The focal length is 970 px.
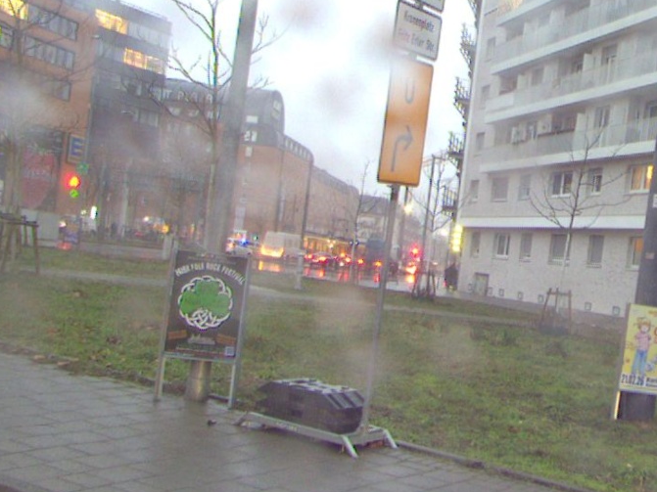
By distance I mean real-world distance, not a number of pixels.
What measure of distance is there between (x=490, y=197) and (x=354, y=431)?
1919 inches

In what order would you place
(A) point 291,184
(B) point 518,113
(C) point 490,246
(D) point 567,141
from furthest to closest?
(C) point 490,246
(B) point 518,113
(D) point 567,141
(A) point 291,184

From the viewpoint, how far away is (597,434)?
29.7 ft

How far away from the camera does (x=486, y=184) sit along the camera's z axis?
55.9m

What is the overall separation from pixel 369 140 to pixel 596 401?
5316 millimetres

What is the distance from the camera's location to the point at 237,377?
27.7ft

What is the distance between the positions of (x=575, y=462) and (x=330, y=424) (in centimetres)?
199

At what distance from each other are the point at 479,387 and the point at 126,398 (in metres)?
4.66

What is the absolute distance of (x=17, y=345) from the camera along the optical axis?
33.7 feet

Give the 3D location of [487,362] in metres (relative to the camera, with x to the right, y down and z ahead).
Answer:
(2.39, 1.68, 14.22)

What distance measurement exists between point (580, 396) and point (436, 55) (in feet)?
18.6

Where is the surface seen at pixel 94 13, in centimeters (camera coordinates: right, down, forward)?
(-424, -418, 1931)

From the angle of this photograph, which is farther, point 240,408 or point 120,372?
point 120,372

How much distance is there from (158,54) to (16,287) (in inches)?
237

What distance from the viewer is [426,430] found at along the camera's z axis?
27.3ft

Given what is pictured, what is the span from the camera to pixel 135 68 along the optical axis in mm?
13612

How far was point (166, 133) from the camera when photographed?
43.7 meters

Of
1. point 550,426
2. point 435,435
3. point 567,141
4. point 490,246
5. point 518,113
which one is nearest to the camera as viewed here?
point 435,435

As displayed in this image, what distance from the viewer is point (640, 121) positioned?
127 ft

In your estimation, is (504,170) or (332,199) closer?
(332,199)

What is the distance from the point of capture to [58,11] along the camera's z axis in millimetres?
18381

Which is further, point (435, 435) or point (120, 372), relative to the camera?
point (120, 372)

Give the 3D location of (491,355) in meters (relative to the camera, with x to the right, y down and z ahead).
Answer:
(2.63, 1.69, 15.35)
